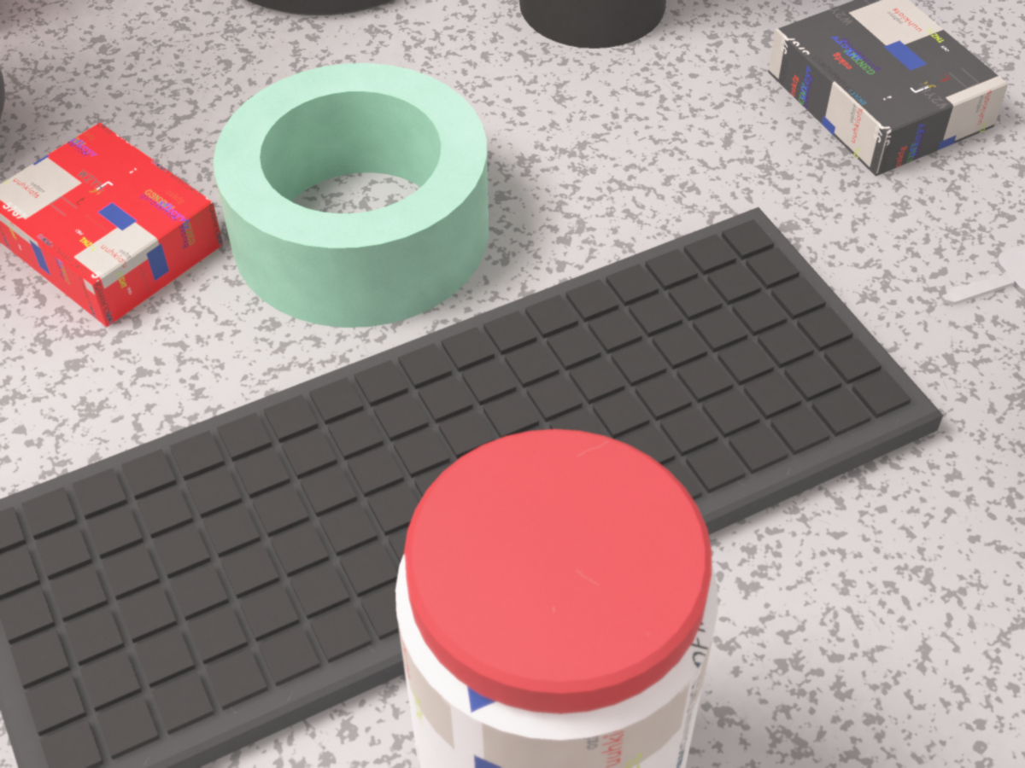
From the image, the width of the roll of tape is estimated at 4.3 in.
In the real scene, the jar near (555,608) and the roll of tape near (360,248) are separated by 10.0 in, point to point.
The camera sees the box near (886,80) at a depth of 25.7 in.
